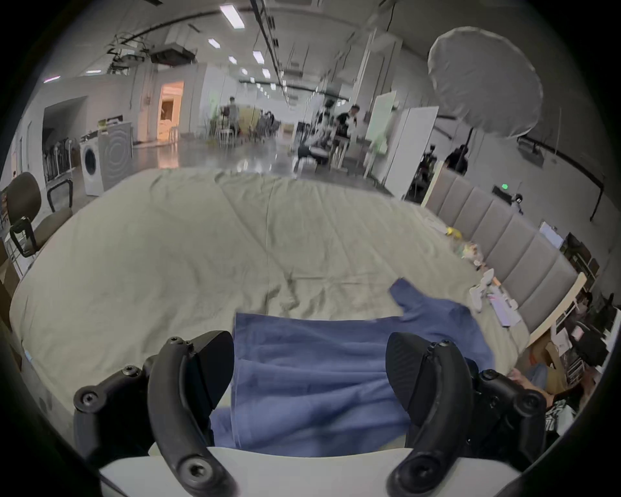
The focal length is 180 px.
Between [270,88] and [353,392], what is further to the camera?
[270,88]

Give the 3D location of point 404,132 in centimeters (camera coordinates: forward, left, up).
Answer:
(266.4, -171.1, 214.6)

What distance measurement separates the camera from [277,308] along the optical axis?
298 millimetres

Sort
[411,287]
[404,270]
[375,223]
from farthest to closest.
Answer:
[375,223], [404,270], [411,287]

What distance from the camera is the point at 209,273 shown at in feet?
1.034

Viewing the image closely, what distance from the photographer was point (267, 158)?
3.458m

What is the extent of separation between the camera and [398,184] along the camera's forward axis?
2.783 m

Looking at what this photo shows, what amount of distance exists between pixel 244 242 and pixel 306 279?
16.8 cm

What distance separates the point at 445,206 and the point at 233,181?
1.247 m

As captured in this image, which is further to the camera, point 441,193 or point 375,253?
point 441,193

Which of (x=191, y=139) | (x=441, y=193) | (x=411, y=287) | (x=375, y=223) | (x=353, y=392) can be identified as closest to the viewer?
(x=353, y=392)

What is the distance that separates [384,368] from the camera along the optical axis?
243 millimetres

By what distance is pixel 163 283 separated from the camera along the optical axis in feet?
0.865

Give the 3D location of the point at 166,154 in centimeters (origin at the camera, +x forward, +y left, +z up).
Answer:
(281.4, 310.4, 204.9)

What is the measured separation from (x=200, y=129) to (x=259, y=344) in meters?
7.193

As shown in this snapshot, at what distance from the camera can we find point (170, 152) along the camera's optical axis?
292.3 centimetres

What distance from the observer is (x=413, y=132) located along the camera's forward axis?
7.800ft

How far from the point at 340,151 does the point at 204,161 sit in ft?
9.360

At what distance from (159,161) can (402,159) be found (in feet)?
14.283

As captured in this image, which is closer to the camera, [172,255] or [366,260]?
[172,255]

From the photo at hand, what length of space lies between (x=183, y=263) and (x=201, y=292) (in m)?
0.088

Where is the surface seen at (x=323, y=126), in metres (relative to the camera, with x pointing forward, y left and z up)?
(3.307, -0.258, 2.567)

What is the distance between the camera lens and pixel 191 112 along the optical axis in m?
4.244
